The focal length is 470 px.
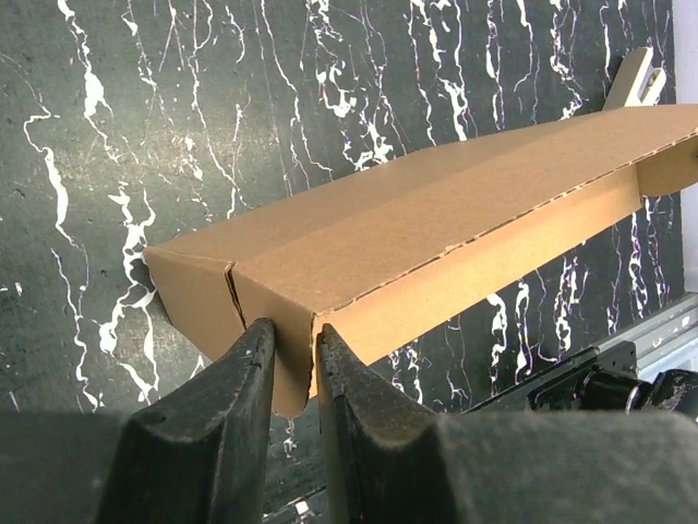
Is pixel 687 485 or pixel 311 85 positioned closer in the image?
pixel 687 485

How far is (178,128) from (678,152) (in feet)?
1.001

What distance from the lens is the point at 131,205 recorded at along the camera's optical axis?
1.015 feet

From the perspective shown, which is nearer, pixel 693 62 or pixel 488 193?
pixel 488 193

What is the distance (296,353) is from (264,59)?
0.928 ft

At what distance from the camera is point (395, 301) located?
8.16 inches

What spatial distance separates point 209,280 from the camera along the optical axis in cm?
19.2

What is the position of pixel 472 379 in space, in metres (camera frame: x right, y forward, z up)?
(0.127, 0.504, -0.122)

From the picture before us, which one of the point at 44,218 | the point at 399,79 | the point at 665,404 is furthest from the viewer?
the point at 665,404

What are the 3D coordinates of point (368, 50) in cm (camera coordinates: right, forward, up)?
(1.5, 40.5, 17.9)

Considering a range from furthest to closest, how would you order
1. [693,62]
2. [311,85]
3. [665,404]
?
[693,62] > [665,404] > [311,85]

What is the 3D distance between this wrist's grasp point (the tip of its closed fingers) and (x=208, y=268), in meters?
0.061

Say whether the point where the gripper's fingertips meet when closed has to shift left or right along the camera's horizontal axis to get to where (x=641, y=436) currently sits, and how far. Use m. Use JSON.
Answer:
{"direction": "right", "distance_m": 0.038}

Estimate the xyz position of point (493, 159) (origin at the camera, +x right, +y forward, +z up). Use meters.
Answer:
(0.072, 0.246, 0.051)

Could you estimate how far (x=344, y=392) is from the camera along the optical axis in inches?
3.38

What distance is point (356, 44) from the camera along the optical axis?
39.8 centimetres

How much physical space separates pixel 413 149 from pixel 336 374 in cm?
37.0

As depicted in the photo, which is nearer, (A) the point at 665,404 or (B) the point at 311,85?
(B) the point at 311,85

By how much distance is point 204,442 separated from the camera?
0.051 meters

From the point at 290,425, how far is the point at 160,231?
0.628 ft

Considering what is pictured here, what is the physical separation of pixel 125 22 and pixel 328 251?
0.246 meters

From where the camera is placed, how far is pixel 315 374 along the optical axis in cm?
13.6

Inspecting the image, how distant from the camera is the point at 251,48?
1.143ft

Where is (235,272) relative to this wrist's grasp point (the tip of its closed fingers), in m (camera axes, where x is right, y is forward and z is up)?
(-0.024, 0.021, 0.015)

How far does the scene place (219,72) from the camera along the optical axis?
33.6 cm

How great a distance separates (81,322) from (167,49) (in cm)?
19.6

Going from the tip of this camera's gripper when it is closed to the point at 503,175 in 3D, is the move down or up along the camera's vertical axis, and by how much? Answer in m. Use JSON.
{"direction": "up", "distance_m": 0.059}
